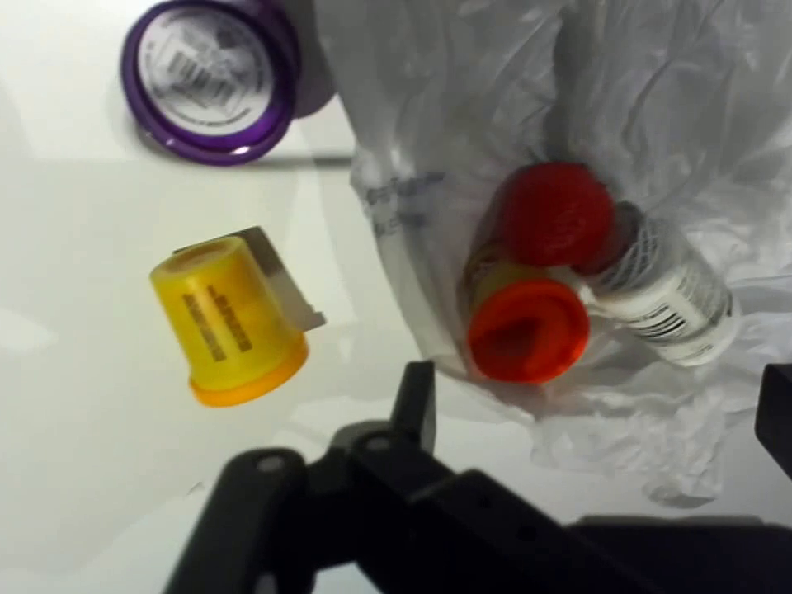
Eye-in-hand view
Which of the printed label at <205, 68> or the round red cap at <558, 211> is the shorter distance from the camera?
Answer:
The printed label is in front.
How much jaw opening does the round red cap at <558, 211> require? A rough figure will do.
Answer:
5 centimeters
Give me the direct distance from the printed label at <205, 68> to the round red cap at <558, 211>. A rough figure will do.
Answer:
Looks like 14 centimeters.
